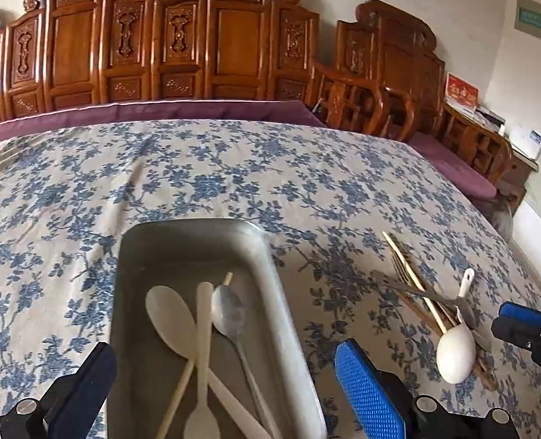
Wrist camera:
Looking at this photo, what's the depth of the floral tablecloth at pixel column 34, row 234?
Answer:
Maybe 27.2 centimetres.
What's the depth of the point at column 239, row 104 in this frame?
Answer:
It's roughly 111.0 centimetres from the lens.
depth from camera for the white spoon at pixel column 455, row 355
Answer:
It's 23.0 centimetres away.
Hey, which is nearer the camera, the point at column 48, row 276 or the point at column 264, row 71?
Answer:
The point at column 48, row 276 is nearer.
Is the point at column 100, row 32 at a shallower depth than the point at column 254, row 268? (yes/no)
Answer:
No
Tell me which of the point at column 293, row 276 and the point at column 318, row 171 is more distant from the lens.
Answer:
The point at column 318, row 171, it's more distant.
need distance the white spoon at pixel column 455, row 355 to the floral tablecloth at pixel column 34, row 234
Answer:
48.2 centimetres
